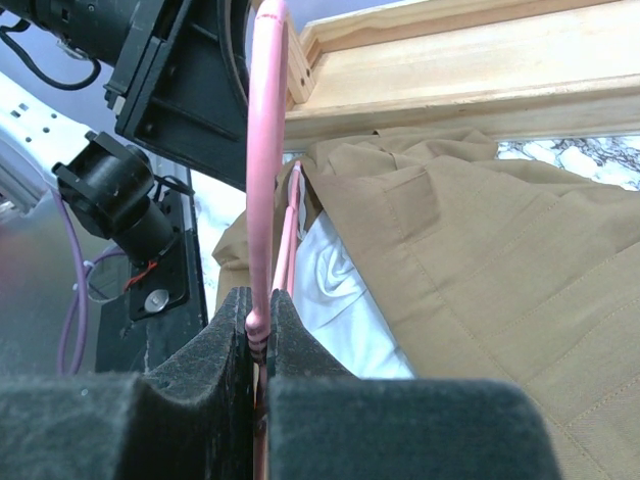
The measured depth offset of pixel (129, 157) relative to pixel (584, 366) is 0.197m.
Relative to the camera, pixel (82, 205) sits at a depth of 0.408m.
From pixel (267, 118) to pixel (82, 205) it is 0.398m.
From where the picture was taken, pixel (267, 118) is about 0.077m away.
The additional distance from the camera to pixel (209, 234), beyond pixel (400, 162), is 0.141m.
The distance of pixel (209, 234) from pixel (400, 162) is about 0.247m.
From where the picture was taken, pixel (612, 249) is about 0.282m away.
